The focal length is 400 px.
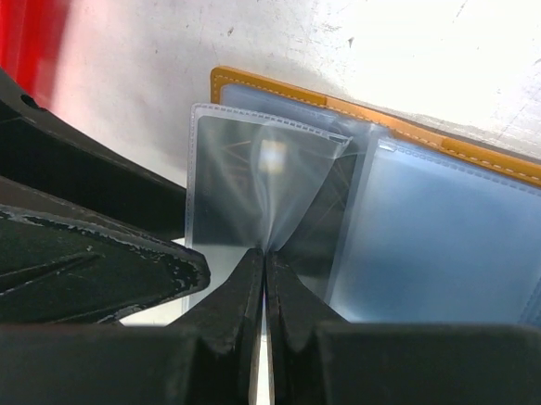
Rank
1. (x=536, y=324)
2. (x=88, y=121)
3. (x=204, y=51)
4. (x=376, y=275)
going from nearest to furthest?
(x=536, y=324) → (x=376, y=275) → (x=204, y=51) → (x=88, y=121)

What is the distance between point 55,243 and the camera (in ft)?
0.376

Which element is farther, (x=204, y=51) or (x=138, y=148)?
(x=138, y=148)

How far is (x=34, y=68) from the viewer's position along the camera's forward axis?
0.284 m

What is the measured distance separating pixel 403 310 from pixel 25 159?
143mm

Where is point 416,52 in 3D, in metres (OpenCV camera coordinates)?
(0.043, -0.044, 0.119)

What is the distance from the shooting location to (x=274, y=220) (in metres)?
0.144

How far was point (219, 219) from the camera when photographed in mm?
150

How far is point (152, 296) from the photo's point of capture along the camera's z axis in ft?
0.426

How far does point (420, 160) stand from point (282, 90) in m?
0.060

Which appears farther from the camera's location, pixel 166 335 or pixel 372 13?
pixel 372 13

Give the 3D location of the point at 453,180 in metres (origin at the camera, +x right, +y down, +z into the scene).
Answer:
(0.051, -0.006, 0.113)

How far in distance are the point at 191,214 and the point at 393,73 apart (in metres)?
0.086

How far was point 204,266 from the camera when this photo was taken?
132mm

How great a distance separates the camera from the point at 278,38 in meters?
0.148

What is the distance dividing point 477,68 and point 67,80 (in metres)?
0.250

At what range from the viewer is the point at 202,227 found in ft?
0.501

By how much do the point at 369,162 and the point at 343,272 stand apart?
4.2 centimetres

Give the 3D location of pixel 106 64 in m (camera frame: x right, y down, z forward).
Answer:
(-0.093, -0.079, 0.229)

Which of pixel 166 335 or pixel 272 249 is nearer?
pixel 166 335

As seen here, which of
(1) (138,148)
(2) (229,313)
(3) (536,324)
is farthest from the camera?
(1) (138,148)

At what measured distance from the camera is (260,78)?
0.157 metres

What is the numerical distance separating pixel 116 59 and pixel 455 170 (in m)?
0.187
